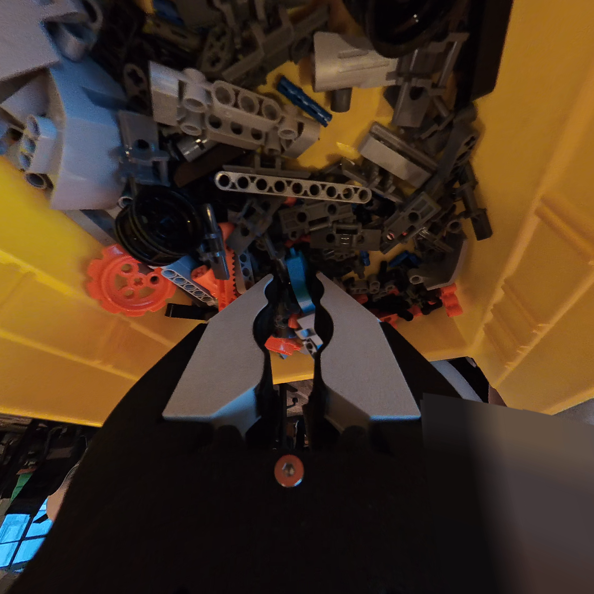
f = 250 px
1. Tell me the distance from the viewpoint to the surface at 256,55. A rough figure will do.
Its depth is about 7 centimetres.
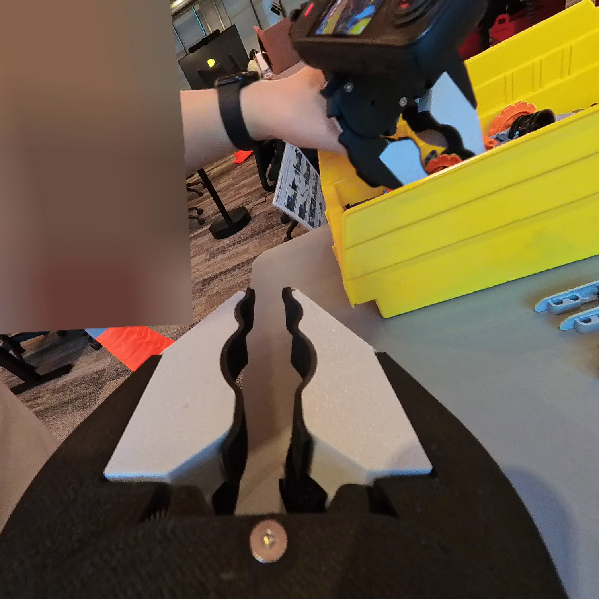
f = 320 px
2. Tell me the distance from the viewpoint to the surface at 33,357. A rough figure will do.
Its depth is about 238 centimetres.
